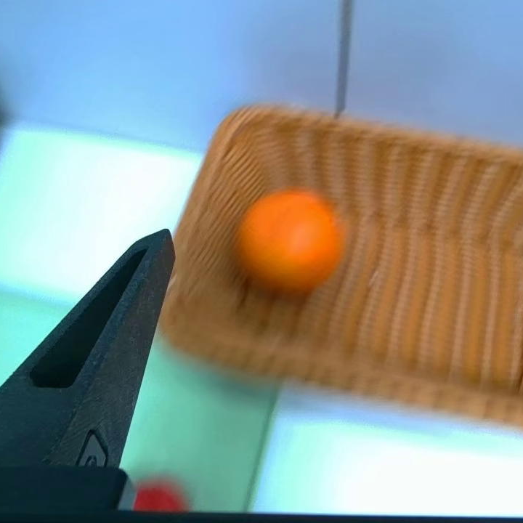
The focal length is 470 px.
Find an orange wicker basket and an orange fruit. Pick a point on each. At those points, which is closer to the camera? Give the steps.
Orange wicker basket: pixel (423, 333), depth ≈ 36.2 cm
Orange fruit: pixel (290, 238), depth ≈ 32.1 cm
Compare the depths: 32.1 < 36.2
Answer: orange fruit
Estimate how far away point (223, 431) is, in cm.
34.4
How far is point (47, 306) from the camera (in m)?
0.384
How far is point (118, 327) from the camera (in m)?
0.085
